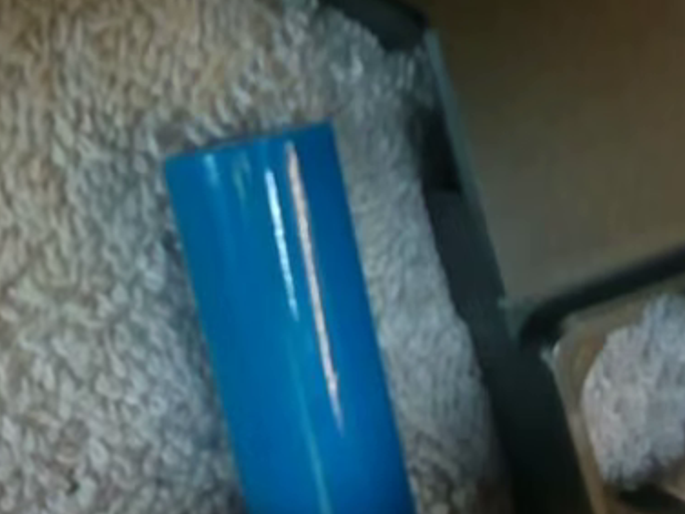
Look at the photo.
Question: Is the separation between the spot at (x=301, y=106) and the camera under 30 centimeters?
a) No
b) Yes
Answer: b

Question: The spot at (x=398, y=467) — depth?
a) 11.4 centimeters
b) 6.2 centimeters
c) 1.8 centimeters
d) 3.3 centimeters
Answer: a

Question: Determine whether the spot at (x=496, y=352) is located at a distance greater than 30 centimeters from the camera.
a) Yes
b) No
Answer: b

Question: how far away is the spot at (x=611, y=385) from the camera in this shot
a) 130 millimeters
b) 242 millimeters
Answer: a

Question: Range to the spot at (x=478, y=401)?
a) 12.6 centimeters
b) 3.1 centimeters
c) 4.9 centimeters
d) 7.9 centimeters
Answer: a

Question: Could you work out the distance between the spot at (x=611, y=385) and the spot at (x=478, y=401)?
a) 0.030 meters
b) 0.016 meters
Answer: b

